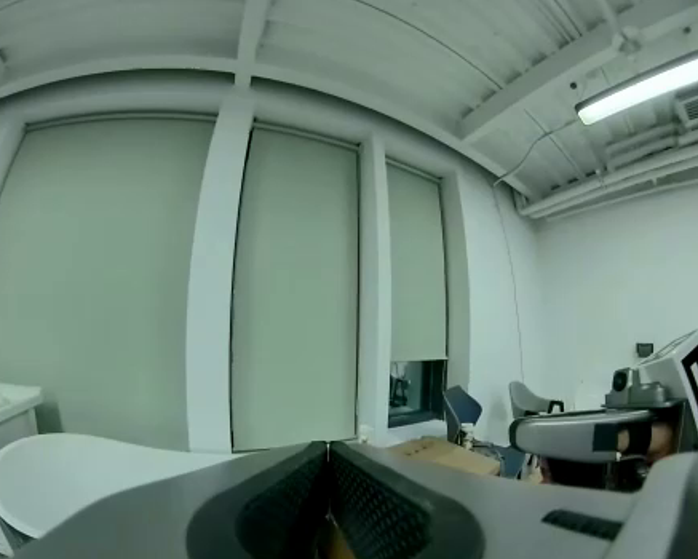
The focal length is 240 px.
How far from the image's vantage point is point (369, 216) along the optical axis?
5.245 feet

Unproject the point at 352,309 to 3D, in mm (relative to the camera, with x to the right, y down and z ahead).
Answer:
(22, 193, 1573)

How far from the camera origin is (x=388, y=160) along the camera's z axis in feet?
6.239

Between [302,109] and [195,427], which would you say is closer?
[195,427]

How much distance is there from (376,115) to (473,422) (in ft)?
7.527

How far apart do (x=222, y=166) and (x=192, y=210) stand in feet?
1.000

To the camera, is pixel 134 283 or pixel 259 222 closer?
pixel 134 283

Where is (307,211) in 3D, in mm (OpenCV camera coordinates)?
(-264, -447, 1553)

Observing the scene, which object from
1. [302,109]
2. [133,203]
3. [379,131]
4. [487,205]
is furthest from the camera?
[487,205]

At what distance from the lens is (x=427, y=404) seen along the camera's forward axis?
6.282 ft

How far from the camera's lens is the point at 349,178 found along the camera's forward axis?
174.3 cm

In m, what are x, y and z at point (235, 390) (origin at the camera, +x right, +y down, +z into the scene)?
(-0.635, 0.615, 1.164)

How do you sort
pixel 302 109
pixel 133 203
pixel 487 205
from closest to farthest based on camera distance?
pixel 133 203, pixel 302 109, pixel 487 205

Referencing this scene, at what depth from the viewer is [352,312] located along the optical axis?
1569mm

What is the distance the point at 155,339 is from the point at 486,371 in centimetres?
235.9

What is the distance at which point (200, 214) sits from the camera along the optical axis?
3.600 feet

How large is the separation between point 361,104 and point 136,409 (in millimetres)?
2368

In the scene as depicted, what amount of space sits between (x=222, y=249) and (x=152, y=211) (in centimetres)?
54.4

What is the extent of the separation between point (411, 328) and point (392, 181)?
1157 millimetres

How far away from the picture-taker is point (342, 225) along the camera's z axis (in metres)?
1.647

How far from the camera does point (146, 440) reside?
2.822ft

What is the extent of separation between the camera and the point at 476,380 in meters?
1.726

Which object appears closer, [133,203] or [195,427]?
[195,427]
